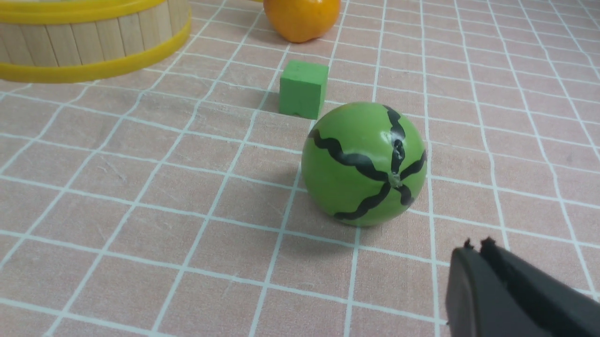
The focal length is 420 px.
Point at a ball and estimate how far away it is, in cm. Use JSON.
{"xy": [363, 151], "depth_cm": 22.8}
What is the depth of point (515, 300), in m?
0.09
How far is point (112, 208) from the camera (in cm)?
27.2
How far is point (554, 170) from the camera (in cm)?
33.9
